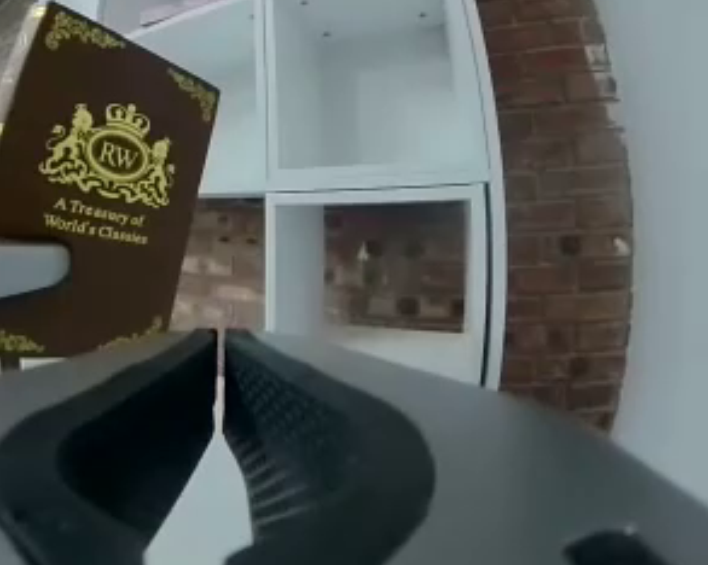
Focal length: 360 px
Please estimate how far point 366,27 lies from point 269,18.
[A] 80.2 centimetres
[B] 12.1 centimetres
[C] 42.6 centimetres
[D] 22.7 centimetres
D
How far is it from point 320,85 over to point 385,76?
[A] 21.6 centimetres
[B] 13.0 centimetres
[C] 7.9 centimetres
B
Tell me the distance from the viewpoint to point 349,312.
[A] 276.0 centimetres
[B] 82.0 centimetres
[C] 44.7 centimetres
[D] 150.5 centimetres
B
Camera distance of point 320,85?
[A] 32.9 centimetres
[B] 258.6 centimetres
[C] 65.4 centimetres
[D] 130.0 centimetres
C
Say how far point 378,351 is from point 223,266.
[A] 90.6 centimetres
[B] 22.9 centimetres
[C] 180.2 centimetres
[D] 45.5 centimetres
D
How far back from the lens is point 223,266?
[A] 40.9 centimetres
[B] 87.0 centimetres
B
